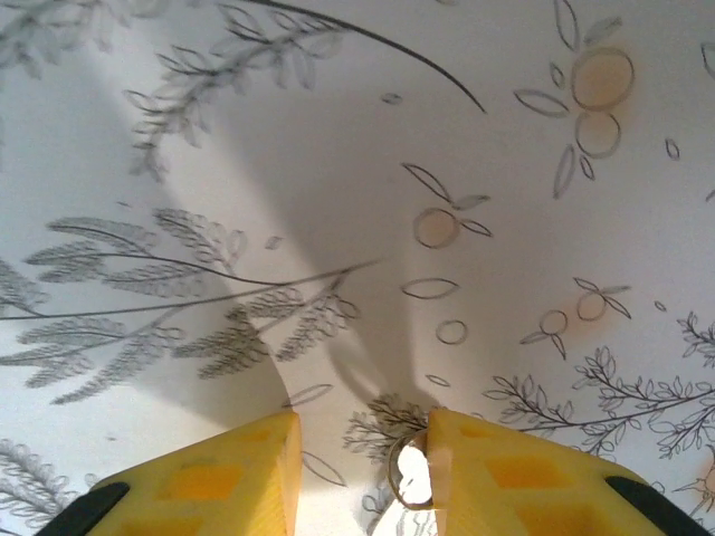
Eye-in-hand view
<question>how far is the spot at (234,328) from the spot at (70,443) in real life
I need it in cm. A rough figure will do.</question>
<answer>4</answer>
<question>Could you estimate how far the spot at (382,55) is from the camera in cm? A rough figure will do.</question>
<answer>8</answer>
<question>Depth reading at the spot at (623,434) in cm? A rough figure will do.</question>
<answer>10</answer>
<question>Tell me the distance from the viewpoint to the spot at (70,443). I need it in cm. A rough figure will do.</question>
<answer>9</answer>
